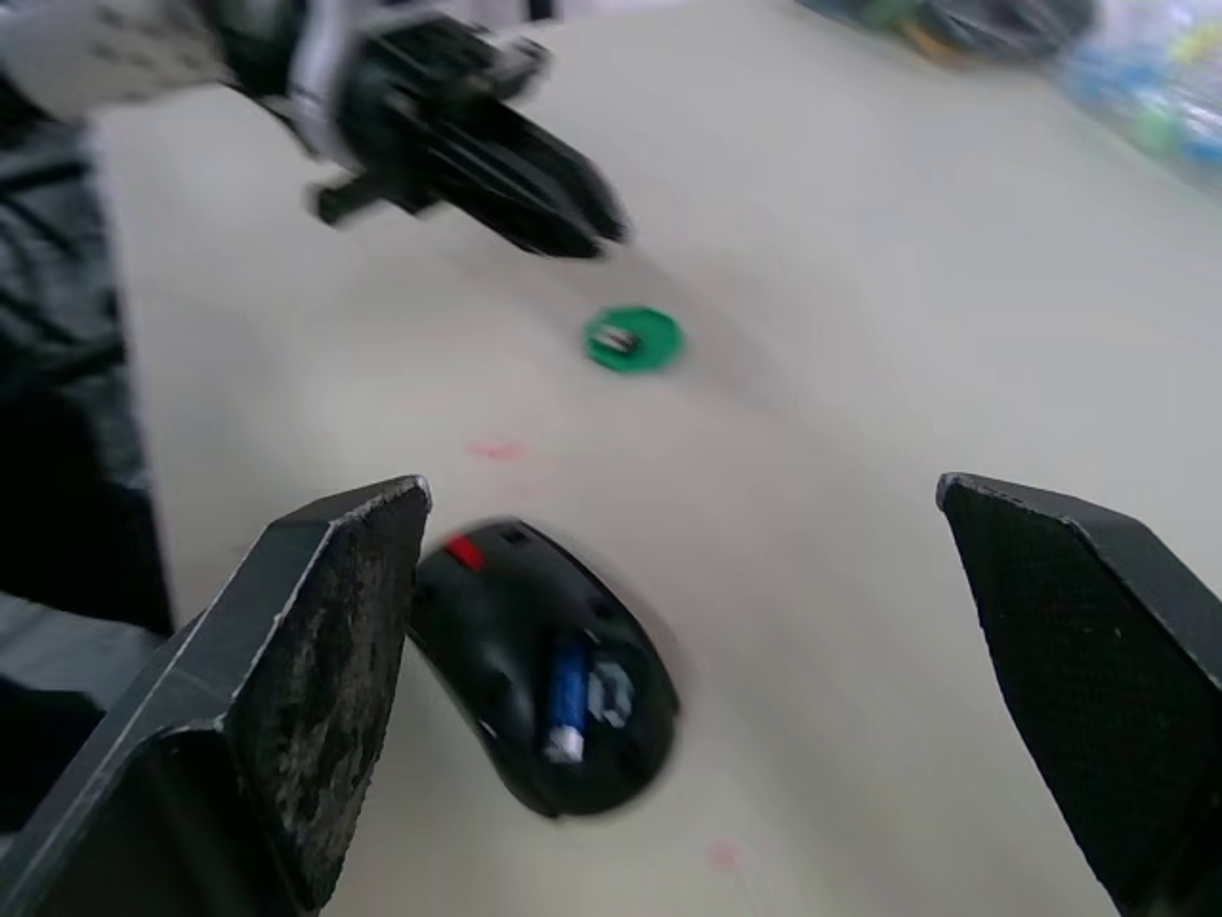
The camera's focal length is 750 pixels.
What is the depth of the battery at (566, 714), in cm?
20.9
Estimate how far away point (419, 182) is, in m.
0.280
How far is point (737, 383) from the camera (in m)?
0.343
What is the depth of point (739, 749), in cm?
22.6
